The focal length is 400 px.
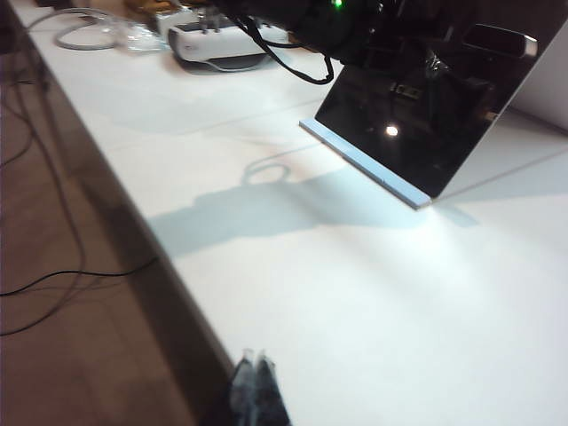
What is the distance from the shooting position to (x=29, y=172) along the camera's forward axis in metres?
1.621

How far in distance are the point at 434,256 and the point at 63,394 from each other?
921 millimetres

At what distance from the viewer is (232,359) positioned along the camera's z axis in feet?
0.790

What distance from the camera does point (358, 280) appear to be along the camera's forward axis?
293 millimetres

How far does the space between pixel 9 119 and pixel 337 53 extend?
225.2 cm

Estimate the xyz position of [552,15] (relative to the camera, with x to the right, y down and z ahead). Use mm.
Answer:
(191, -144, 293)

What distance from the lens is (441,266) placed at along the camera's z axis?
1.000 feet

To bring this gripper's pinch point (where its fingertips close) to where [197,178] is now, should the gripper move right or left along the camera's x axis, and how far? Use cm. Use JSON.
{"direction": "left", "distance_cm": 8.0}

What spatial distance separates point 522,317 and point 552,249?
3.33 inches

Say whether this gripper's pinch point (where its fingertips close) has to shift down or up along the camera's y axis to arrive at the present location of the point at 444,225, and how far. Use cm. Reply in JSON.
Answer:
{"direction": "up", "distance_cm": 3.3}

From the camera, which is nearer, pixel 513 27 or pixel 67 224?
pixel 513 27

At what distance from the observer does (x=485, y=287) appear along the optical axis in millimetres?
289

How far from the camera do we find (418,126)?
1.225 feet

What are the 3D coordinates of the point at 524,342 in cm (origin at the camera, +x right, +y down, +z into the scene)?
(14.6, 8.0, 25.2)

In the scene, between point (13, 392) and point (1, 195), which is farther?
point (1, 195)

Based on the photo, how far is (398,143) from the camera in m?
0.390

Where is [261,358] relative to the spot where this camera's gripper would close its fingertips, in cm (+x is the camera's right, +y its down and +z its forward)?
(-0.8, 4.2, 13.1)

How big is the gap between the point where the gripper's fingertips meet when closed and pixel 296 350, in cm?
14.3

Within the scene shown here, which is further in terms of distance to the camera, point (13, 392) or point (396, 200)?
point (13, 392)

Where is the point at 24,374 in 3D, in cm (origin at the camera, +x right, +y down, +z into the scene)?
(-61.4, 37.5, 93.4)

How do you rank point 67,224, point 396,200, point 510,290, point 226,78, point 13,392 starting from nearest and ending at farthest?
point 510,290 → point 396,200 → point 226,78 → point 13,392 → point 67,224

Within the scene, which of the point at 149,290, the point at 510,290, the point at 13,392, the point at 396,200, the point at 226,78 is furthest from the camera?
the point at 149,290

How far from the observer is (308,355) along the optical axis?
0.245 metres

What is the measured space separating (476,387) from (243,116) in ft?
1.294

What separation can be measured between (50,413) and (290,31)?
3.107ft

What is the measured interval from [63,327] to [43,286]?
185mm

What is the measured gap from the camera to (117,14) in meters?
0.796
